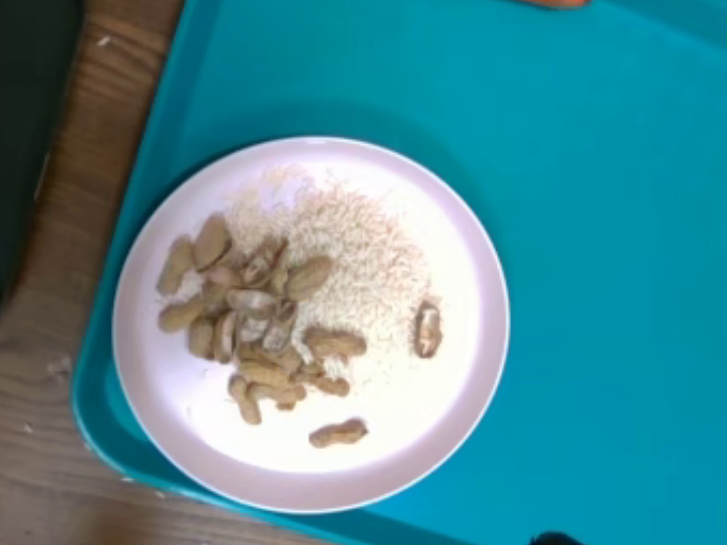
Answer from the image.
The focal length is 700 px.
Depth of the spot at pixel (48,123) from the viewer in mm?
Answer:
304
Depth of the spot at pixel (676,533) from the viewer in mm?
Answer:
407
Depth of the spot at pixel (511,78) from the viewer in mm?
Answer:
337
Depth of the spot at pixel (217,271) from the viewer in mm?
Answer:
322
Depth of the spot at pixel (378,142) from the viewer in mm?
Answer:
333
Depth of the spot at pixel (440,37) from the viewer in mm?
Answer:
327
Distance from the spot at pixel (676,533) to the spot at pixel (378,142) in mm?
Answer:
272
